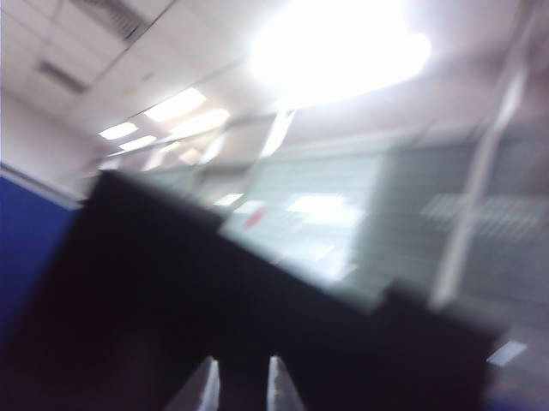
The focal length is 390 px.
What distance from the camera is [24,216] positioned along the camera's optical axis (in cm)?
57.7

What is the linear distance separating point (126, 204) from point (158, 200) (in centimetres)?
4.0

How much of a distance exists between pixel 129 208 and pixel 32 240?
0.644ft

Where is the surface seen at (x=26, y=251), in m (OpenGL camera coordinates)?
(-0.378, -0.066, -0.579)

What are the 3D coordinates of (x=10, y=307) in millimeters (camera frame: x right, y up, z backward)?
(-396, -148, -570)

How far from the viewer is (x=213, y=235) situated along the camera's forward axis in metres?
0.549

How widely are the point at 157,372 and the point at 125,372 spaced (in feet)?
0.129

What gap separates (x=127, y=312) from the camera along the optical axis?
0.507 m

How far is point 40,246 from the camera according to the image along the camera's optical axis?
586 millimetres

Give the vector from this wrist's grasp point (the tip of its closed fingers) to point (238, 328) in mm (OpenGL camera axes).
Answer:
(-53, -140, -473)

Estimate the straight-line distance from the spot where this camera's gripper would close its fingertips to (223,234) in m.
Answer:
0.467

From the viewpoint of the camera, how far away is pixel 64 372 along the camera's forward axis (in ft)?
1.586

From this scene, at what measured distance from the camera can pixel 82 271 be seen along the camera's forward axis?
49.3 centimetres

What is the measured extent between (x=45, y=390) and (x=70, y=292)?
0.394 feet

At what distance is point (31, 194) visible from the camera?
57.9cm

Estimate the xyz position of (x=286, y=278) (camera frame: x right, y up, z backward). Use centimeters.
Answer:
(0.8, -11.1, -59.5)

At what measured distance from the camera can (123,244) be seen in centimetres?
50.2

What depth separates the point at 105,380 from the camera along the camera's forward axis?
0.497 meters

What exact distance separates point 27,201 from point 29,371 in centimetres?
24.3

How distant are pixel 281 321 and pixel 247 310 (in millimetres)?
58
